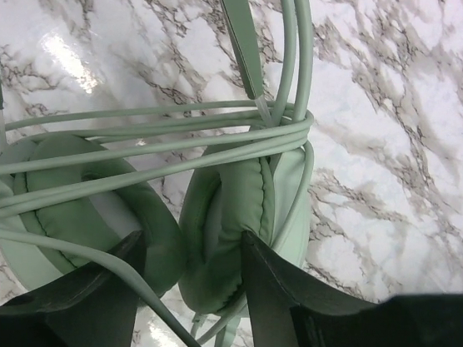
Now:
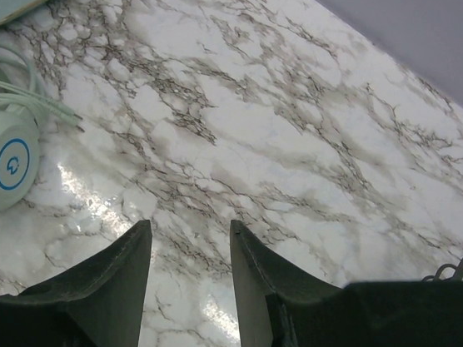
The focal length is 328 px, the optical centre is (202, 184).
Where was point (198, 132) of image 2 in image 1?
hidden
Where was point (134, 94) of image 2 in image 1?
[184, 31]
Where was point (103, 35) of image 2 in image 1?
out of view
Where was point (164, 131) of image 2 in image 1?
[218, 90]
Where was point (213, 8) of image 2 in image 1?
out of view
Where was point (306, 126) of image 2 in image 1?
[384, 101]
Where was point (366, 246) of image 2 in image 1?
[409, 249]
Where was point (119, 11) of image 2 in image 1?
out of view
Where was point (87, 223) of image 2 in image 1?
hidden
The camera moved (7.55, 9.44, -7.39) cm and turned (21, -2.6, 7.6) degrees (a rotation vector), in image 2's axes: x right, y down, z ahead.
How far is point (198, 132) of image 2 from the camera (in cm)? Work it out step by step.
Match in image 1: hidden, so can't triangulate
Depth by eye ≈ 42.0 cm
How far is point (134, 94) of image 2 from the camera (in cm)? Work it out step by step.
Match in image 1: (184, 31)
Lens distortion: small
With the camera's turn undone = (184, 31) rotated by (-21, 2.6, -7.6) degrees = (189, 163)
Disparity in y = 163 − 94 = 69 px
Pixels from centre = 163 − 184 = -21 px
Depth = (focal length × move down − pixels from centre × move ahead) / disparity = (328 × 9.44 − (-21) × (-7.39)) / 69 = (3096.32 − 155.19) / 69 = 2941.13 / 69 = 42.6 cm
